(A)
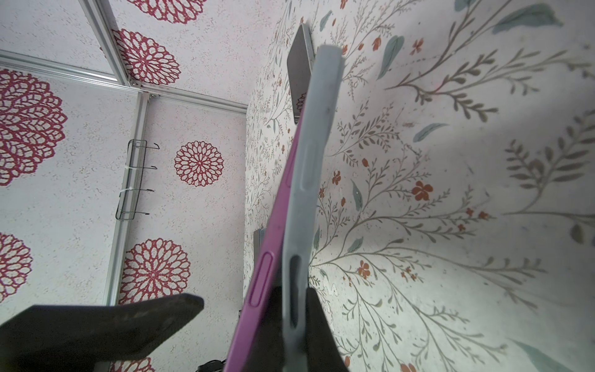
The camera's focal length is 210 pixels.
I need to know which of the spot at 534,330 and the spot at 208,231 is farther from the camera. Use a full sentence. Between the spot at 534,330 and the spot at 208,231, the object deeper in the scene is the spot at 208,231.
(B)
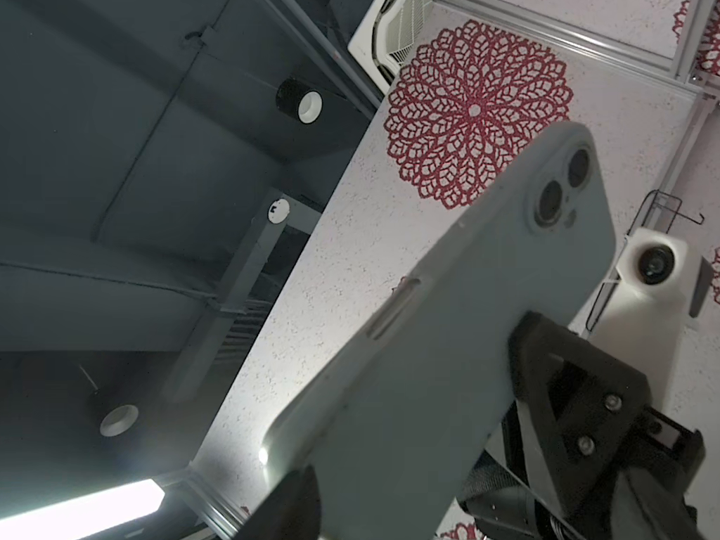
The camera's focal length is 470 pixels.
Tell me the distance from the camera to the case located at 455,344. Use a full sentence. Seen from the camera, the case located at 455,344 lies at a depth of 15.2 centimeters.
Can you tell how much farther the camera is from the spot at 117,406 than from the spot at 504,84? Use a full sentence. The camera's distance to the spot at 117,406 is greater than its distance to the spot at 504,84 by 161.2 centimeters.
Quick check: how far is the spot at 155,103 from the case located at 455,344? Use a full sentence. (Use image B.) The real-world distance between the spot at 155,103 and the case located at 455,344 is approximately 305.6 centimeters.
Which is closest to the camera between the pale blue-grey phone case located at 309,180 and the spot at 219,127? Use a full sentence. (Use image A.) Looking at the pale blue-grey phone case located at 309,180 and the spot at 219,127, what sits nearer the lens is the pale blue-grey phone case located at 309,180.
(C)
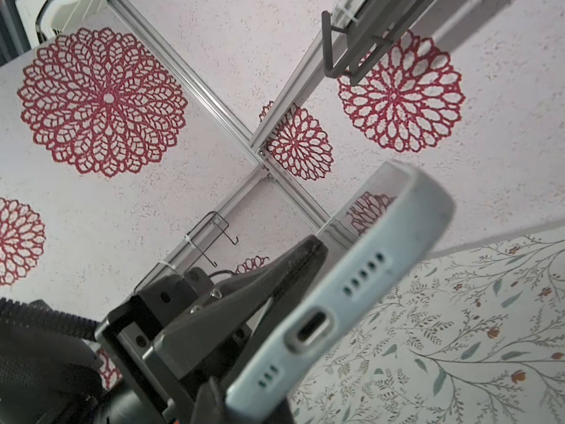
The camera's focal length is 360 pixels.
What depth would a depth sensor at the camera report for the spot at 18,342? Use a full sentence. The spot at 18,342 is at a depth of 18.4 centimeters.
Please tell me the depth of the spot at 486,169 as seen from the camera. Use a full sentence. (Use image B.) The picture puts the spot at 486,169 at a depth of 85.4 centimeters.
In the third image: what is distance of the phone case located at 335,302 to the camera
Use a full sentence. The distance between the lens and the phone case located at 335,302 is 7.8 centimeters.
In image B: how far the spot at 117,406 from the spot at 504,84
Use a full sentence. Measured in 3D, the distance from the spot at 117,406 to the spot at 504,84 is 226.5 centimeters.
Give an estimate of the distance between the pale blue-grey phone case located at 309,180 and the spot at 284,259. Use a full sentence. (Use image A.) The actual distance between the pale blue-grey phone case located at 309,180 and the spot at 284,259 is close to 2.8 centimeters.
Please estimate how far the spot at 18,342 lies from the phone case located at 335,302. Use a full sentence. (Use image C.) The Euclidean distance from the spot at 18,342 to the phone case located at 335,302 measures 19.6 centimeters.
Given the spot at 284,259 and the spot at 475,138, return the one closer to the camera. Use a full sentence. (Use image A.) The spot at 284,259 and the spot at 475,138 differ in depth, and the closer of them is the spot at 284,259.
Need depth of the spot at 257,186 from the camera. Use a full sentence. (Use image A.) The spot at 257,186 is at a depth of 59.7 centimeters.
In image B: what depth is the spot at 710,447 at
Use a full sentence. The estimated depth of the spot at 710,447 from the camera is 63.1 centimeters.
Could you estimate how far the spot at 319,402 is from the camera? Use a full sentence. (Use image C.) The distance from the camera to the spot at 319,402 is 65.6 centimeters.
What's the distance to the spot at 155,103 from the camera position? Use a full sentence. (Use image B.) Along the camera's viewing axis, the spot at 155,103 is 285.4 centimeters out.
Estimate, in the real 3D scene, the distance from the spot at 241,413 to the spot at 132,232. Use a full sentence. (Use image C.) As the crow flies, the spot at 241,413 to the spot at 132,232 is 75.9 centimeters.
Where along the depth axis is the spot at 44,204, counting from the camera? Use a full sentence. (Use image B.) The depth of the spot at 44,204 is 269.8 centimeters.
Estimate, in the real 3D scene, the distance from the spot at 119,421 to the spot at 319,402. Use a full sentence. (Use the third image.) From the spot at 119,421 to the spot at 319,402 it is 55.0 centimeters.
